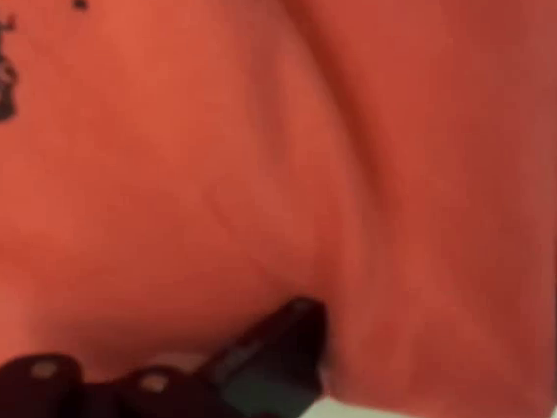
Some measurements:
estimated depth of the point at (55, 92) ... 0.137 m
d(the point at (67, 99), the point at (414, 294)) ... 0.078 m
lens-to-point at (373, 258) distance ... 0.146 m
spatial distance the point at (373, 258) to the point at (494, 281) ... 0.025 m
